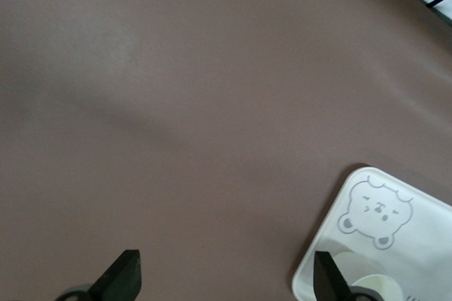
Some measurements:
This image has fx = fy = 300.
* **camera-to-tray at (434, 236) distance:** 438 mm
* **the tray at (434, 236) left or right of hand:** right
